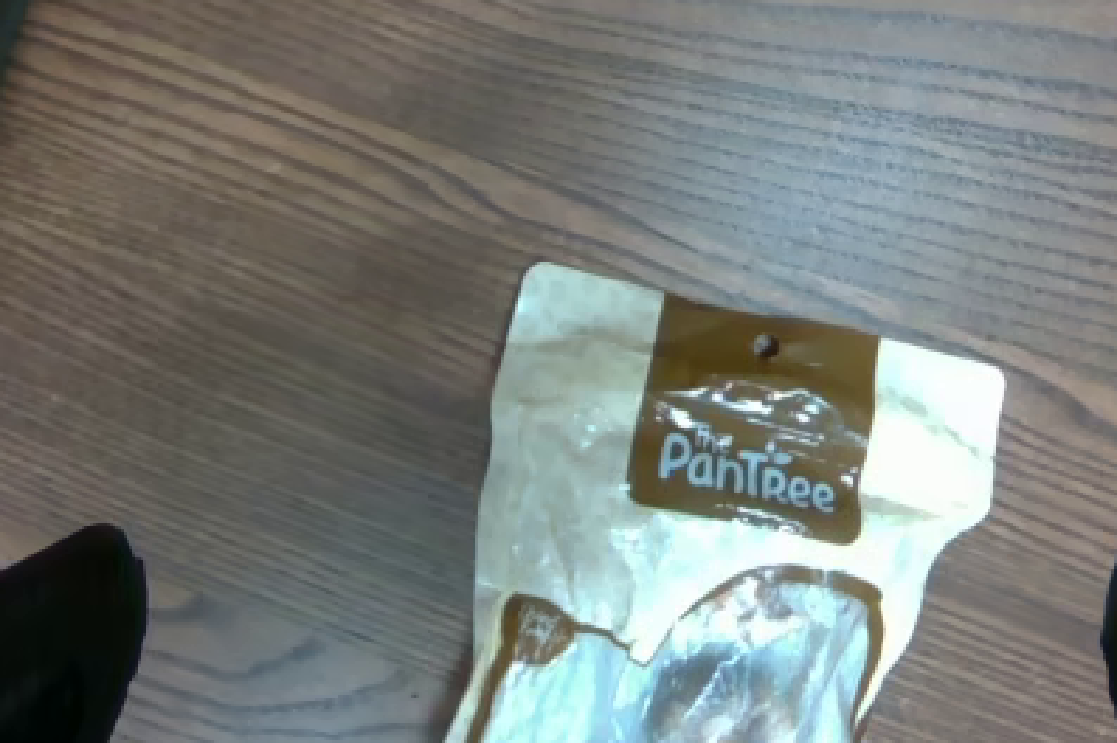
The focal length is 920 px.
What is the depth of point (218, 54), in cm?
28.6
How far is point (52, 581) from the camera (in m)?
0.08
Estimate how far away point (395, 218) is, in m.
0.29
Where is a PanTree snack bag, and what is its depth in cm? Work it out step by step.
Location: (741, 457)
Edge pixels: (482, 511), (927, 576)
Span in the image = √((927 - 482)² + (576 - 511)²) = 450 px
Physical span ≈ 13.9 cm
Depth = focal length · physical span / span in the image = 920 · 13.9 / 450 = 28.4 cm
